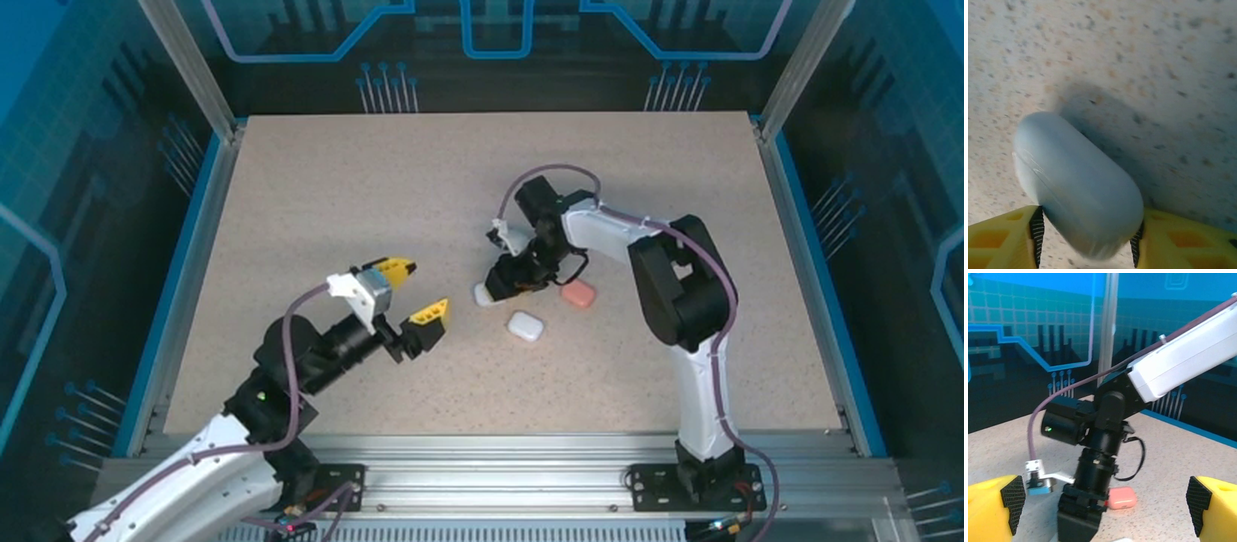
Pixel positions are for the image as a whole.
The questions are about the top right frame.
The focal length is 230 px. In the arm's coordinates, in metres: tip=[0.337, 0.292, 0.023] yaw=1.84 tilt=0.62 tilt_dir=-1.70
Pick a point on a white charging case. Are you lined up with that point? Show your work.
White charging case: pixel (1075, 188)
Spot straight below the gripper: (1085, 216)
Offset right in the image ≈ 0.004 m
Offset up in the image ≈ 0.020 m
Image right, in the arm's axes = (cos(yaw), sin(yaw)) = (cos(1.84), sin(1.84)) = (-0.266, 0.964)
Image up, in the arm's axes = (-sin(yaw), cos(yaw)) = (-0.964, -0.266)
Move = offset right × image right + offset up × image up = 0.004 × (-0.266, 0.964) + 0.020 × (-0.964, -0.266) = (-0.020, -0.001) m
New position = tip + move = (0.337, 0.292) + (-0.020, -0.001) = (0.317, 0.291) m
Distance to move = √((-0.020)² + (-0.001)²) = 0.02002 m
Lined up (within 0.02 m)? 0.02002 ≥ 0.02, so no
